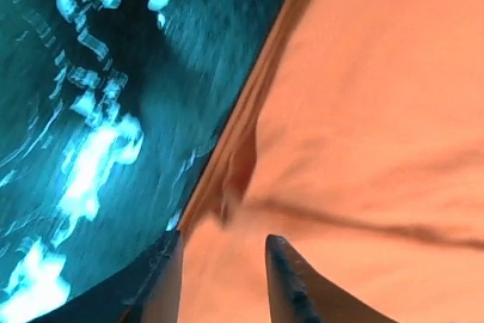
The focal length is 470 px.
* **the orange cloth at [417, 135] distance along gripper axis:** 7.4 centimeters
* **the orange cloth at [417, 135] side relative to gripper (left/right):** Right
